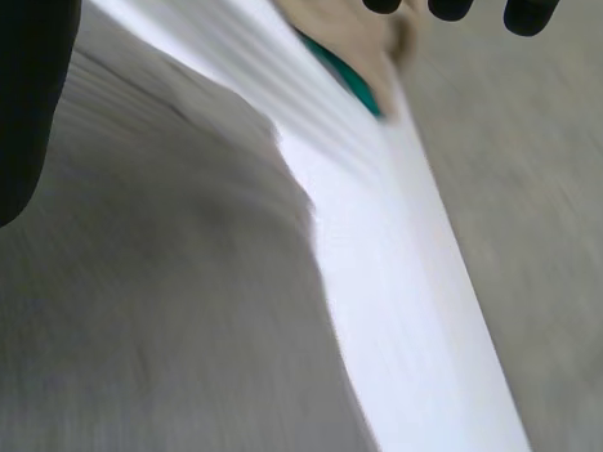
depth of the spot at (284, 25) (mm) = 465
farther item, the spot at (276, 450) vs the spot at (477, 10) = spot at (477, 10)
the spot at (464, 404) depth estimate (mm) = 442
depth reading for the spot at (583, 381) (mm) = 554
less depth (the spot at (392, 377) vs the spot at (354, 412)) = spot at (354, 412)
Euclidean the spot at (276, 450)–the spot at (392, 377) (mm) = 138
